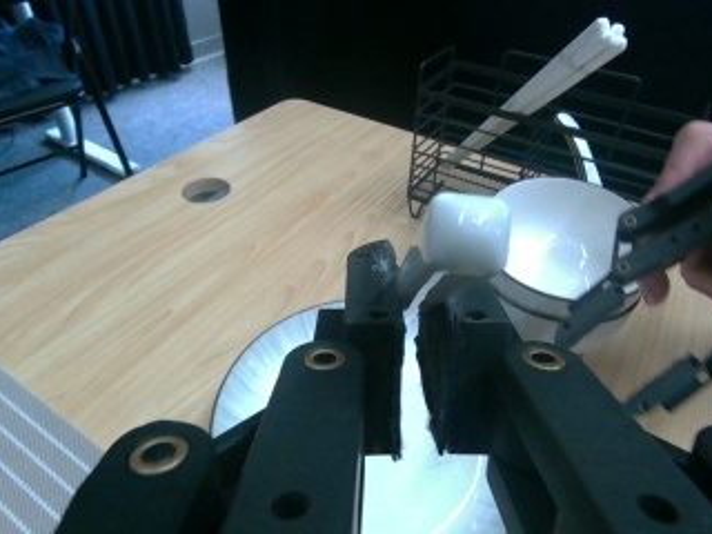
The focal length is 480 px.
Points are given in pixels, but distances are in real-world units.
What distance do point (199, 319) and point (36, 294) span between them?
13.7 cm

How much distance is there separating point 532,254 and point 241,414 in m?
0.219

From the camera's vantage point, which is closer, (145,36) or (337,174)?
(337,174)

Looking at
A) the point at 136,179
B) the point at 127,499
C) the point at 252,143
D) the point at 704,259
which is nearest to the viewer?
the point at 127,499

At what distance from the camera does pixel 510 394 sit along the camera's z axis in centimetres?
7.0

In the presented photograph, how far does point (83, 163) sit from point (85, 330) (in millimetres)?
1499

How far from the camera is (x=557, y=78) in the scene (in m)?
0.310

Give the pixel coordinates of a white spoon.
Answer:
(461,232)

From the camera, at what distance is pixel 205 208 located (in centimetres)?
48.3

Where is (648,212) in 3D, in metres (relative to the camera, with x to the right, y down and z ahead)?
(0.137, -0.025, 0.224)

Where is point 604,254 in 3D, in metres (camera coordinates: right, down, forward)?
(0.173, -0.008, 0.334)

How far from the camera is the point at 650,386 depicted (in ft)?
0.662

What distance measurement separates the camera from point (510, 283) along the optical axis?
298mm

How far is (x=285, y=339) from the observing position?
318 mm

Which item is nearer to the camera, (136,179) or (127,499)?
(127,499)

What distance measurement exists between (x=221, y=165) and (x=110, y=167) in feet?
4.364

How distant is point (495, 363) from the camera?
0.076 metres

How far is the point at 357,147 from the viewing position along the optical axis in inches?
23.09
